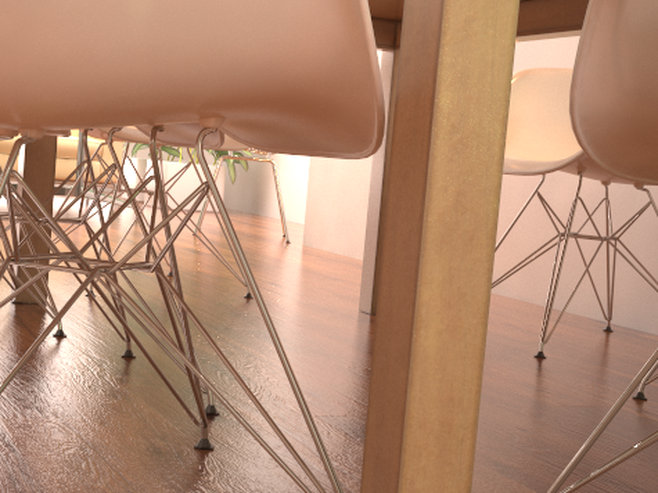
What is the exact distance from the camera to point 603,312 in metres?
3.38

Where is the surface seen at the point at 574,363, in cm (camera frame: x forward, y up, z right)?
(274, -26, 55)

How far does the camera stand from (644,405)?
230 centimetres

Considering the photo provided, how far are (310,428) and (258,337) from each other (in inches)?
58.8

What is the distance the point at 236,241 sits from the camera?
1.25 meters

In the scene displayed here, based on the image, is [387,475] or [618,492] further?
[618,492]

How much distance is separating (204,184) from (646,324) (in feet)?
8.01

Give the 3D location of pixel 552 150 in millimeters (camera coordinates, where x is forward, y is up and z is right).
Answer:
(3256, 254, 588)

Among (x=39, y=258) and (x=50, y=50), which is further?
(x=39, y=258)

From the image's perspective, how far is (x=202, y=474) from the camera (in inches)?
59.9

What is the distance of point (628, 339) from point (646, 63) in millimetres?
2073

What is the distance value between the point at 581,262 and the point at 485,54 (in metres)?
2.75

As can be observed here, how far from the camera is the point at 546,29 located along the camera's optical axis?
2609 mm

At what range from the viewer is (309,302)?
11.3ft

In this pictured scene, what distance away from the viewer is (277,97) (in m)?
1.19

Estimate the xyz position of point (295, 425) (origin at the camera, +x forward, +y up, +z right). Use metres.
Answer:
(1.85, -0.27, -0.05)

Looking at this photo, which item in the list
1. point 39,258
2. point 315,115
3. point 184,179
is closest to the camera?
point 315,115

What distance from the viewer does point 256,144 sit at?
1.55 metres

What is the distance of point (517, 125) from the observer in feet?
10.7

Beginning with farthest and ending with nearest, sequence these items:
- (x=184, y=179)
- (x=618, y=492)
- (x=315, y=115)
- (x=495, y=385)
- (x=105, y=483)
(x=184, y=179) > (x=495, y=385) > (x=618, y=492) > (x=105, y=483) > (x=315, y=115)

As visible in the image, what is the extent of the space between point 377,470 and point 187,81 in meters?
0.40

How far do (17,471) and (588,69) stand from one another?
0.81 metres
